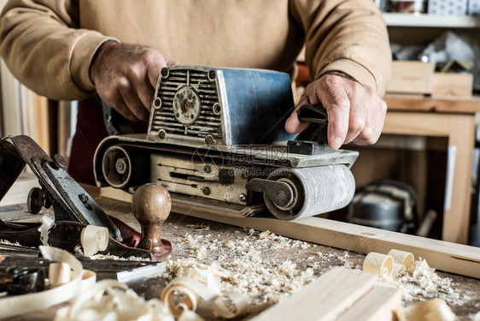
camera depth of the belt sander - 937 millimetres
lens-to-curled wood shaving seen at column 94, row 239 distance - 832 millimetres
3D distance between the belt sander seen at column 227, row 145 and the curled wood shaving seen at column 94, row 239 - 203 millimetres
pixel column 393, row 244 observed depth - 880 millimetres
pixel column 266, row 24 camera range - 1239 millimetres
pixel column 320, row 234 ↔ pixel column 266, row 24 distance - 439 millimetres
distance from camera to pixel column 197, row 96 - 962 millimetres
